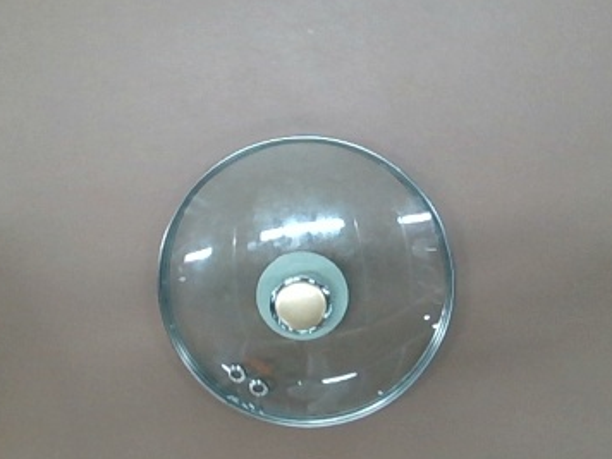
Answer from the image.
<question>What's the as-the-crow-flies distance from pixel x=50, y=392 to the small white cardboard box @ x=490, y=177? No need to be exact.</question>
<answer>Not in this picture.</answer>
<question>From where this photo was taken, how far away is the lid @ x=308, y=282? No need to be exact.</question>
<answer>51 centimeters.</answer>
